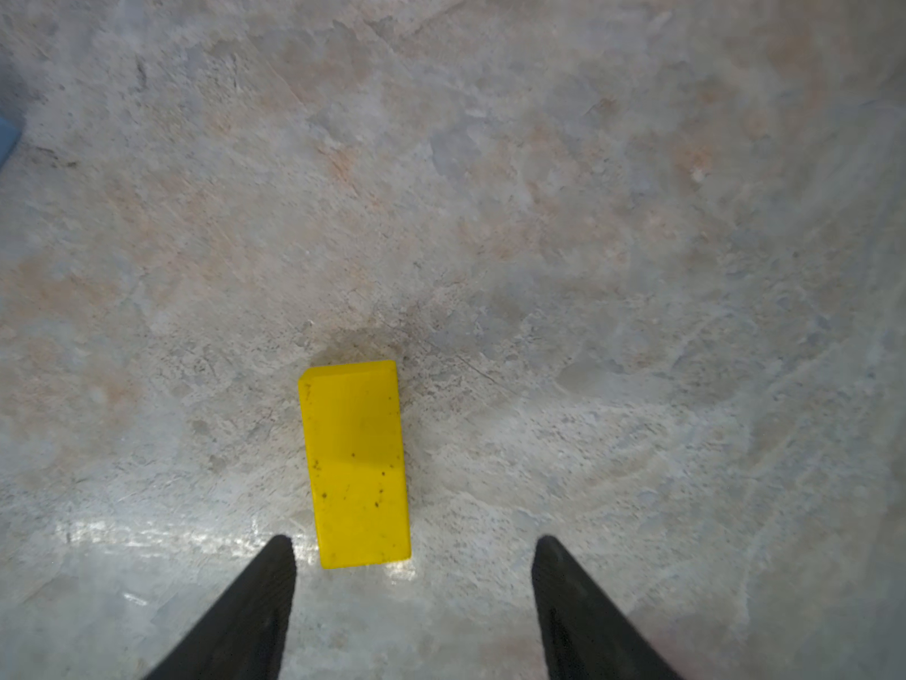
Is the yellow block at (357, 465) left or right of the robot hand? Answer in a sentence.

To line up with the yellow block at (357, 465), the gripper must shift left.

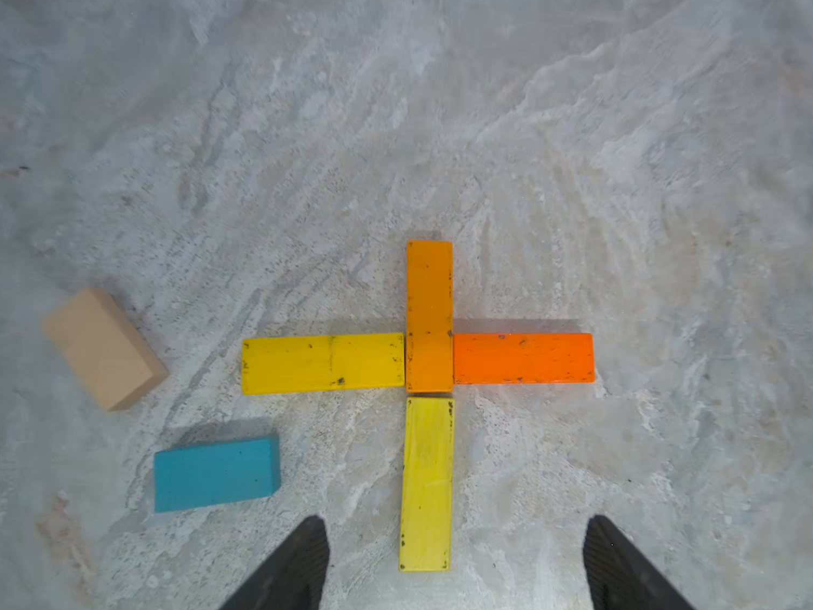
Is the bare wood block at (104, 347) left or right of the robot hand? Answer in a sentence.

To line up with the bare wood block at (104, 347), the gripper must shift left.

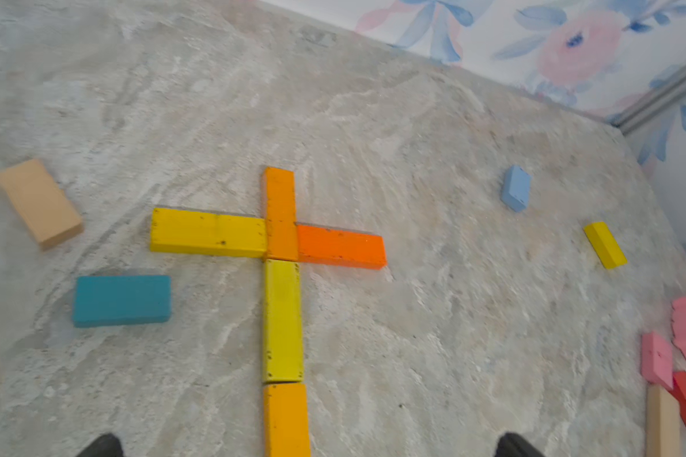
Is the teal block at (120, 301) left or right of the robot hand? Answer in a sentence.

To line up with the teal block at (120, 301), the gripper must shift left.

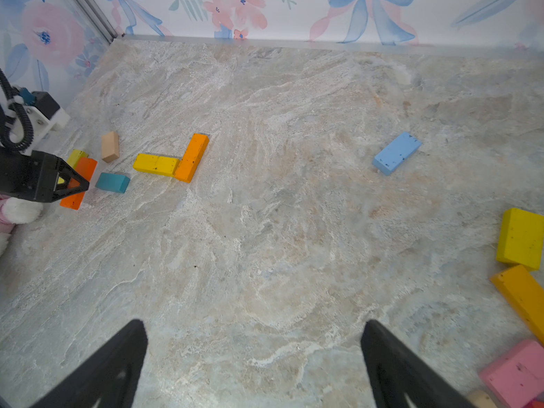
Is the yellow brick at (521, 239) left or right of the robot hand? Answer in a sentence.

To line up with the yellow brick at (521, 239), the gripper must shift right.

